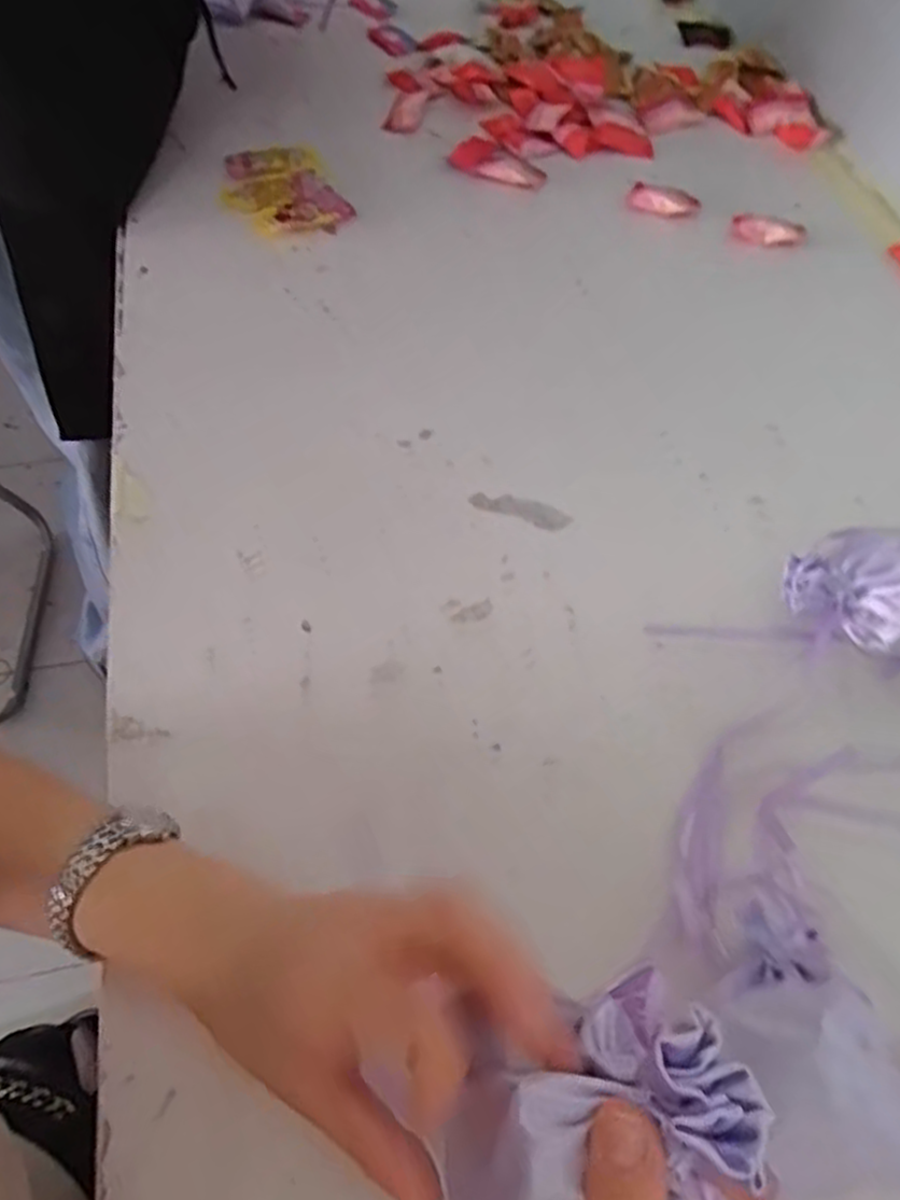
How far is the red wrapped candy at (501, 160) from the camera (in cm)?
76.9
